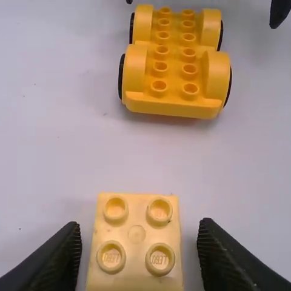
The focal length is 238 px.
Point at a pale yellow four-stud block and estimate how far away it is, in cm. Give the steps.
Location: (137, 233)
Edges: (91, 241), (180, 241)
Span in pixels = 180 − 91 = 89 px
Physical span ≈ 3.1 cm
Distance from the camera = focal length × physical span ÷ span in pixels = 238 × 3.1 ÷ 89 = 8.3 cm
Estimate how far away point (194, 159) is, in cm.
12.6
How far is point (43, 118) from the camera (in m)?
0.138
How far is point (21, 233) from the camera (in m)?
0.102
